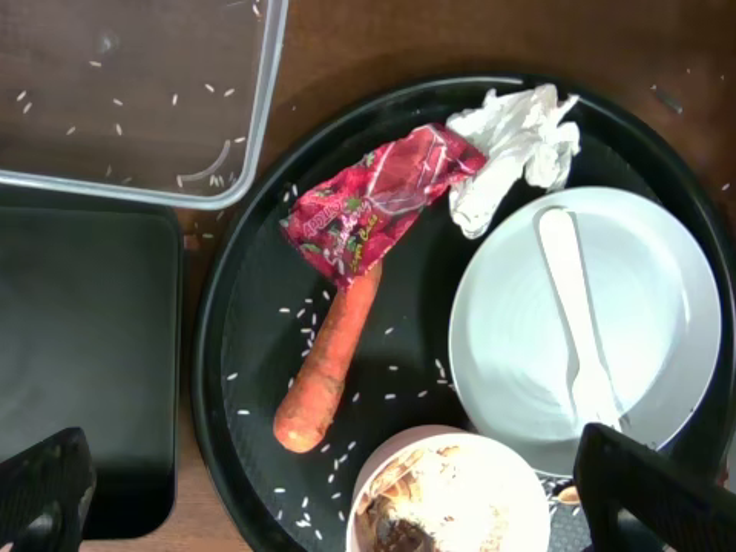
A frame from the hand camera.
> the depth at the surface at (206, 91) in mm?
294
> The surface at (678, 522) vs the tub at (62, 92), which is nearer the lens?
surface at (678, 522)
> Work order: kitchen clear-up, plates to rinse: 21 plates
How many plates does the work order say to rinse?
21 plates
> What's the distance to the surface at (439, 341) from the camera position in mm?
330
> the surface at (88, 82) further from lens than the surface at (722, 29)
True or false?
false
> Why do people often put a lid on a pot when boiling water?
A lid traps heat, so the water boils sooner and uses less energy.
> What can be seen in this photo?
Carrot, wrapper, crumpled tissue, plate, white utensil, cup, rice grains, round tray, two containers
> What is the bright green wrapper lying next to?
The wrapper is red rather than green, and it lies next to a crumpled white tissue and a carrot.
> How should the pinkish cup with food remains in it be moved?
Grip it gently by its sides and keep it upright so the contents don't spill.
